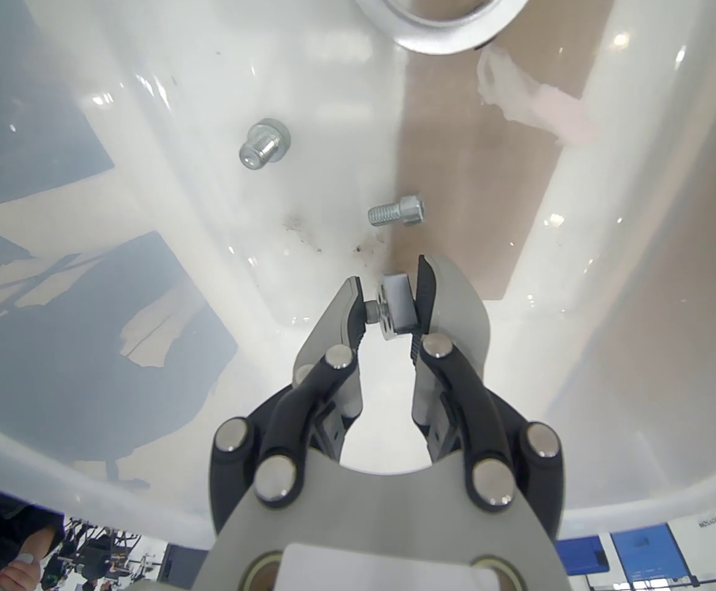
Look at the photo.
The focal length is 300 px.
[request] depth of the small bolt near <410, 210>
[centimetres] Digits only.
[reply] 11.0
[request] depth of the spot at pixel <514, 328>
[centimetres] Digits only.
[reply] 17.8
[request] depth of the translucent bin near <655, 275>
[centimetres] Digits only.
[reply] 12.9
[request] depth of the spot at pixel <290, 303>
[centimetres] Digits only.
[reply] 16.0
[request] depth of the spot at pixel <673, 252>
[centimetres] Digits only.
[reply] 11.8
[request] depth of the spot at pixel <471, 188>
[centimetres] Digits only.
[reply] 11.3
